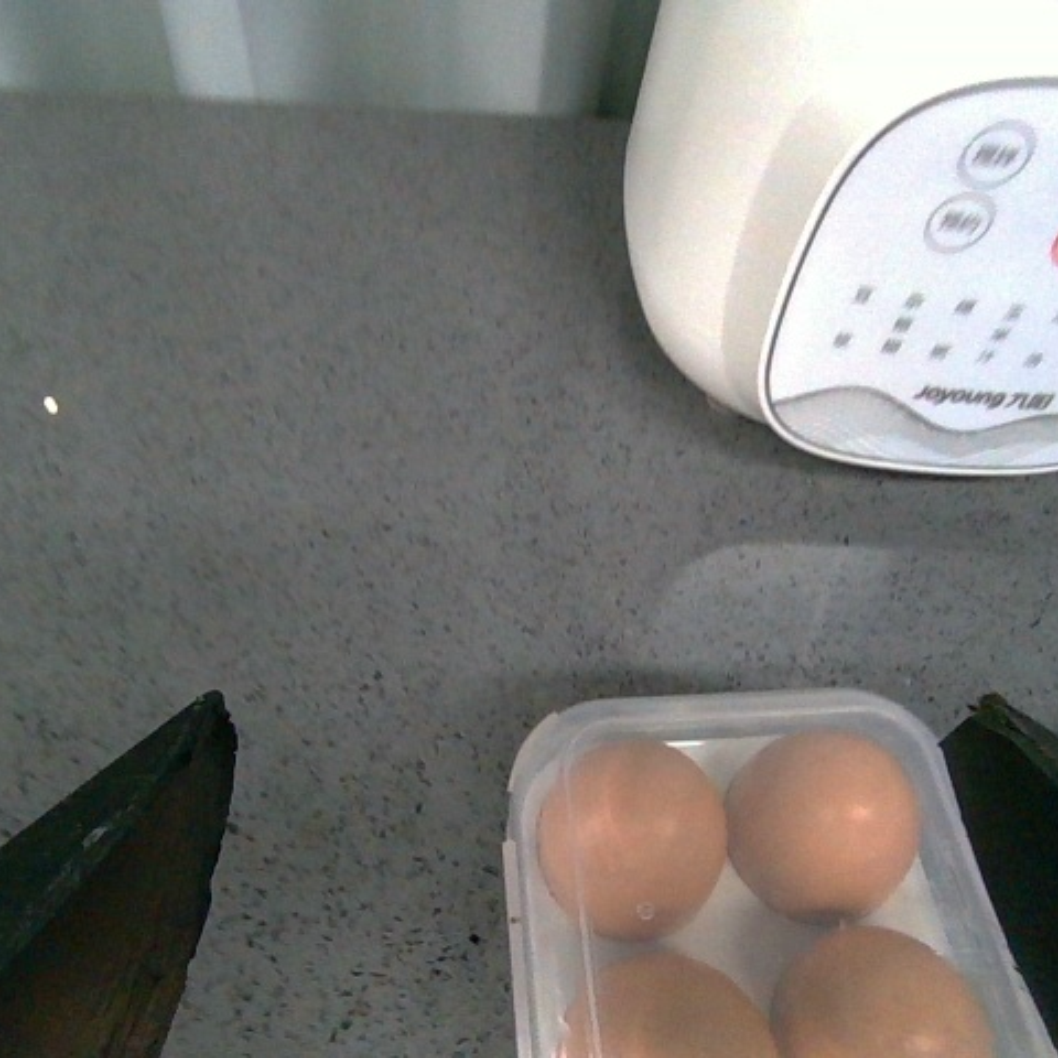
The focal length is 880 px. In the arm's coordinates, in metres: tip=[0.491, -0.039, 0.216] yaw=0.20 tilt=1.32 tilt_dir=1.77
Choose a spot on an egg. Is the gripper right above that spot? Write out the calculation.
Egg: at (631, 834)
Going straight down, the gripper lands at: (534, 991)
Error right in the image ≈ 0.019 m
Error up in the image ≈ 0.028 m
Image right, in the arm's axes = (cos(yaw), sin(yaw)) = (cos(0.20), sin(0.20)) = (0.980, 0.199)
Image up, in the arm's axes = (-sin(yaw), cos(yaw)) = (-0.199, 0.980)
Move = error right × image right + error up × image up = 0.019 × (0.980, 0.199) + 0.028 × (-0.199, 0.980) = (0.013, 0.031) m
Target = tip + move = (0.491, -0.039) + (0.013, 0.031) = (0.504, -0.008) m
Length of the move = √(0.013² + 0.031²) = 0.034 m
Lined up (within 0.02 m)? 0.034 ≥ 0.02, so no
